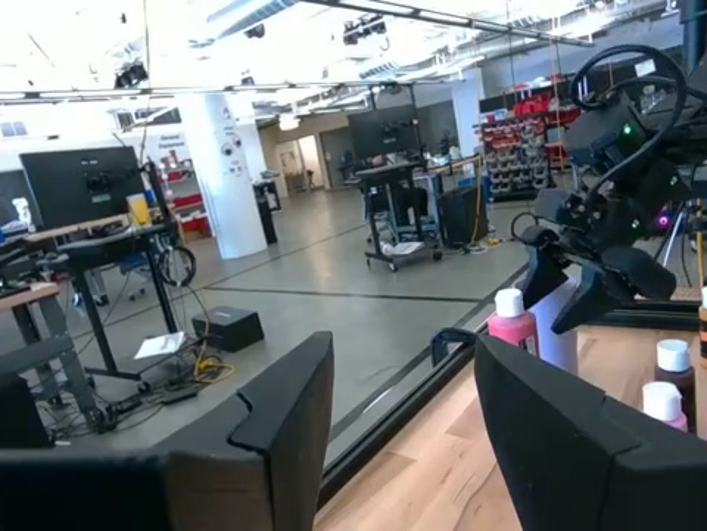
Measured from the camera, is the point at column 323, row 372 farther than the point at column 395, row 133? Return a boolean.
False

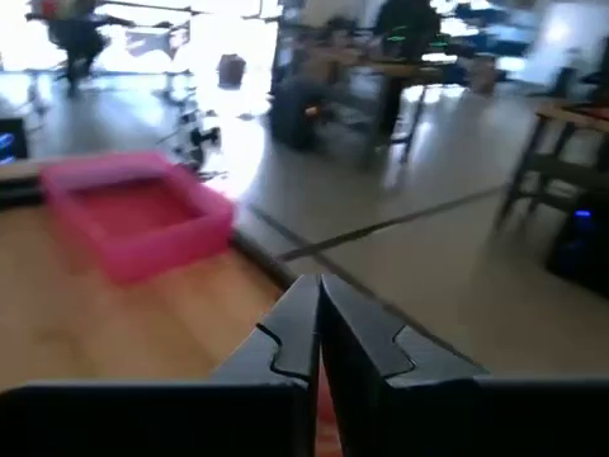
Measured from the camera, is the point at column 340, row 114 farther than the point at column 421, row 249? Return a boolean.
True

